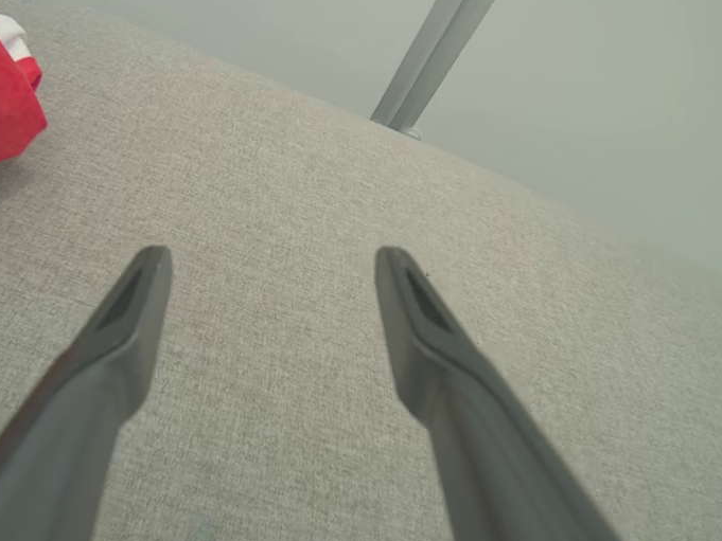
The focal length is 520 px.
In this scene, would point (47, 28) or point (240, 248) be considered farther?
point (47, 28)

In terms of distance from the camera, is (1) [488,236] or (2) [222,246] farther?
(1) [488,236]

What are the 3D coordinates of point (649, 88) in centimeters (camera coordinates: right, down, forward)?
(38.6, -24.9, 75.8)

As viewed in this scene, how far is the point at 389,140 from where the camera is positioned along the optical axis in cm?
42.5

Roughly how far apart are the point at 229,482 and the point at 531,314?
0.204 m

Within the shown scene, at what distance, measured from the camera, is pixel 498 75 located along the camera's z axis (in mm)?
737

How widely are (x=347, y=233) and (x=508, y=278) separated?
0.350 ft

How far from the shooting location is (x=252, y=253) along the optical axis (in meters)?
0.245

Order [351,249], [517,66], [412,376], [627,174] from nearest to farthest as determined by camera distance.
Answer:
[412,376], [351,249], [517,66], [627,174]

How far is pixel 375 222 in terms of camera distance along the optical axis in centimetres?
31.1

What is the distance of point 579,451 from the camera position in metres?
0.260

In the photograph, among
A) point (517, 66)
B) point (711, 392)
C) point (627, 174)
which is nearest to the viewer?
point (711, 392)

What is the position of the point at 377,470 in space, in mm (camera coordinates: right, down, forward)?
(6, 75, 204)

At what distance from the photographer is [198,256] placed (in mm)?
227

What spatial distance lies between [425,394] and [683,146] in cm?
88.6

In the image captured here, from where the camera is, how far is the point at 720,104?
780mm

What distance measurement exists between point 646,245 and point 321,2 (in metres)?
0.458

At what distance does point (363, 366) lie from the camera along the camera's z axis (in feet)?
0.761

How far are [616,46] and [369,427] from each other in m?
0.697

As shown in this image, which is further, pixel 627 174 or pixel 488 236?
pixel 627 174

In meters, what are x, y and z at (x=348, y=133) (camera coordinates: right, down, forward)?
(-0.009, -0.105, 0.392)

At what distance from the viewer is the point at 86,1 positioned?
1.991ft

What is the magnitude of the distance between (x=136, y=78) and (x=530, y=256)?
0.283 meters
